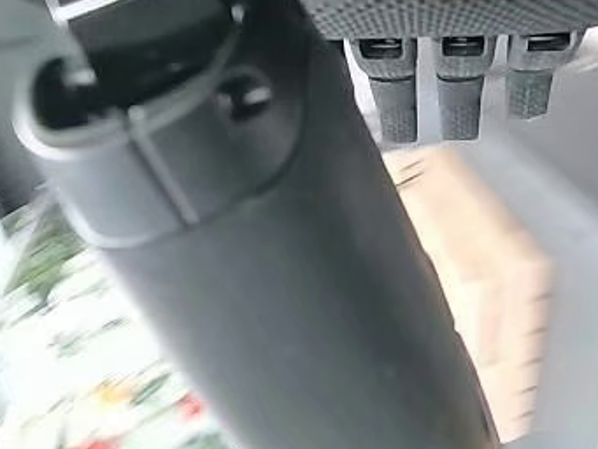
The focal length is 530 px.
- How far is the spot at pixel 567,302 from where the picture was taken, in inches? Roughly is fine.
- It's 24 in away.
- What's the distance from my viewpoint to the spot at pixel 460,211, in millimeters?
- It's 765 mm away.
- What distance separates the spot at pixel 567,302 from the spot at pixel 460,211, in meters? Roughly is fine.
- I'd say 0.22 m.
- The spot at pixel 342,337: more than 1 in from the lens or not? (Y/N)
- Y
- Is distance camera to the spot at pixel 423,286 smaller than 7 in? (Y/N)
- Y
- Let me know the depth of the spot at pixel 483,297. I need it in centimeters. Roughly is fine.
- Roughly 65 cm.
